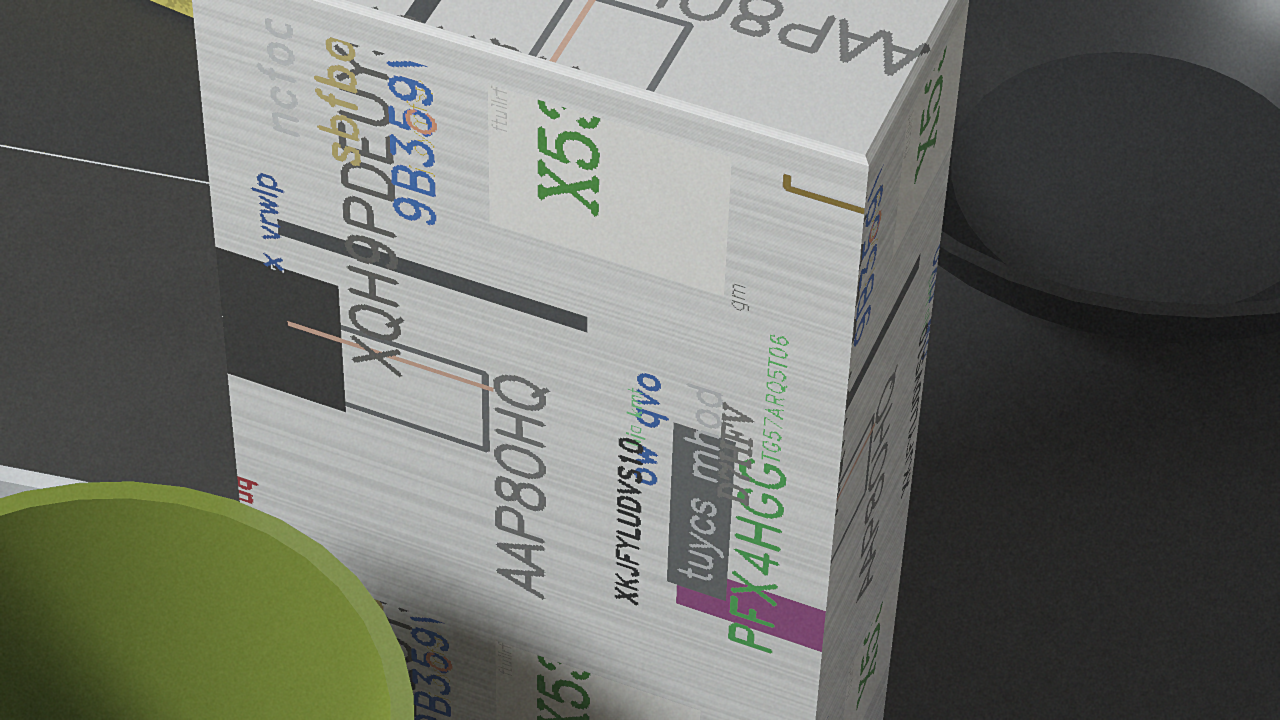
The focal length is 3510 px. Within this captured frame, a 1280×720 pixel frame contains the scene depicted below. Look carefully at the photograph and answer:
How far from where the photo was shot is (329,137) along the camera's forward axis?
1.457ft

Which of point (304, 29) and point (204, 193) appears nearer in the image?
point (304, 29)

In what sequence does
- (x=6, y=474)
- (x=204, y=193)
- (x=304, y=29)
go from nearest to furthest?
(x=304, y=29)
(x=6, y=474)
(x=204, y=193)

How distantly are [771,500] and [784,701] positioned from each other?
41 millimetres

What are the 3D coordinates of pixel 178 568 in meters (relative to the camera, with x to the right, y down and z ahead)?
(-0.063, 0.028, 0.479)

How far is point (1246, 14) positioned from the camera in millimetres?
662

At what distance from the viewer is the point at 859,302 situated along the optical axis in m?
0.429

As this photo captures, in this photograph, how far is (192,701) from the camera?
494 mm

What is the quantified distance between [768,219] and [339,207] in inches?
2.44

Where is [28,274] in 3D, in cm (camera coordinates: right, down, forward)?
(-10.7, -1.5, 61.3)

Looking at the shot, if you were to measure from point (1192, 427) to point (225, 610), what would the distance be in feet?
0.649

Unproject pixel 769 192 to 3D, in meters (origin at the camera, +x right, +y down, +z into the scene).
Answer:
(0.015, -0.020, 0.420)

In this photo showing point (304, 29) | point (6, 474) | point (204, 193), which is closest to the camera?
point (304, 29)

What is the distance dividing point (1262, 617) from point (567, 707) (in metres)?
0.132

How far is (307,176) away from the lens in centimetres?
45.1

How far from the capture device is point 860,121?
16.31 inches

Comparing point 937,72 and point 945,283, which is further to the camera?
point 945,283

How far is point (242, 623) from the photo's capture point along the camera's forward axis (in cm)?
48.1

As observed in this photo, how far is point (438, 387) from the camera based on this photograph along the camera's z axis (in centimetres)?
47.0

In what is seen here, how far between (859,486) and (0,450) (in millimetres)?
180

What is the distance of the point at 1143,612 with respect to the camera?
0.577 m

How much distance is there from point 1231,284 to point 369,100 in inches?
9.20

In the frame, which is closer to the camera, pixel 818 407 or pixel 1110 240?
pixel 818 407
